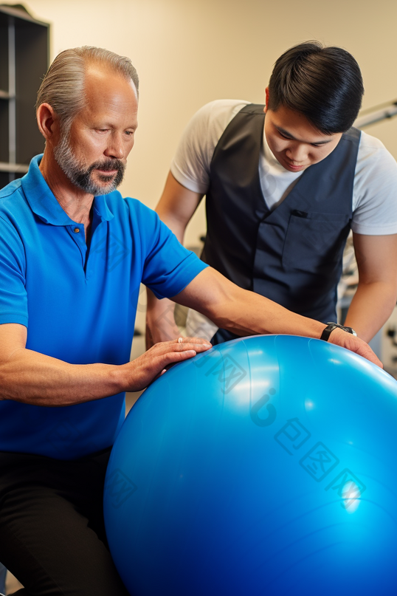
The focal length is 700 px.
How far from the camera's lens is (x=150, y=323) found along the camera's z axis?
1661 millimetres

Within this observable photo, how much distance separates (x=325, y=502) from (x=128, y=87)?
0.76 meters

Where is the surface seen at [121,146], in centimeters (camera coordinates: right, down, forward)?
(-13, -26, 122)

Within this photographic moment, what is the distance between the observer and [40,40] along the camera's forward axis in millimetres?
3427

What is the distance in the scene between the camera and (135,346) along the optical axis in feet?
12.8

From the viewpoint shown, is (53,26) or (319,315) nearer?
(319,315)

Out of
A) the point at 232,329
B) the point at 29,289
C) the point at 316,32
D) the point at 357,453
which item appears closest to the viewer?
the point at 357,453

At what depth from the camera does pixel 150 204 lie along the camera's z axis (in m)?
5.01

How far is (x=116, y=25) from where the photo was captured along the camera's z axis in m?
4.99

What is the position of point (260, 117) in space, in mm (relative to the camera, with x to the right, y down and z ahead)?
(141, -409, 1611)

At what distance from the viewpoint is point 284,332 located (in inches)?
53.6

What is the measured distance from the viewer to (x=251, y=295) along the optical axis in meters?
1.42

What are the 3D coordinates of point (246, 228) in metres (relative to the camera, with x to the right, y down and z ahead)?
(0.11, -0.16, 1.64)

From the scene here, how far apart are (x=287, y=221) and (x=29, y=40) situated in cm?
237

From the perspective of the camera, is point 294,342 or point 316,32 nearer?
point 294,342

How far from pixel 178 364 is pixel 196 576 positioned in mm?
314

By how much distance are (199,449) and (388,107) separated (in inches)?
133

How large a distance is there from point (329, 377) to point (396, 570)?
0.82 feet

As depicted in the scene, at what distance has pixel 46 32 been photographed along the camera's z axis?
11.3 feet

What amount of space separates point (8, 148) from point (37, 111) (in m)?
2.31

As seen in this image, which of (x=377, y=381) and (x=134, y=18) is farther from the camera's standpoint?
(x=134, y=18)

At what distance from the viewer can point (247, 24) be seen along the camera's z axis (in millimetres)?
4610

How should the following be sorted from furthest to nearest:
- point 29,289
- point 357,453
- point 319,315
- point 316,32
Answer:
point 316,32, point 319,315, point 29,289, point 357,453
